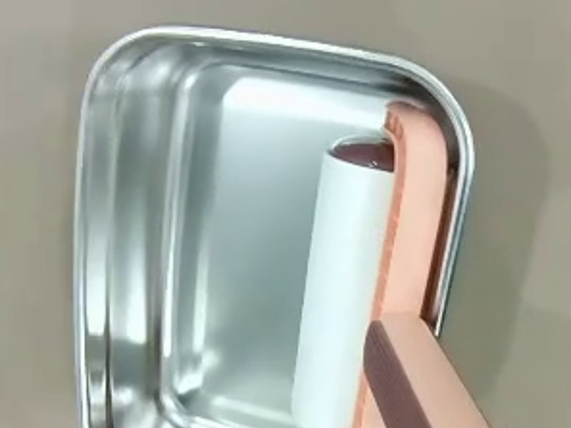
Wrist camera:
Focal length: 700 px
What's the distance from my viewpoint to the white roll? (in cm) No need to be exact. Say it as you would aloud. Twenty-two centimetres.
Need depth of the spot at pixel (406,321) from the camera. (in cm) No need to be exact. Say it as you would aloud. Twenty centimetres.
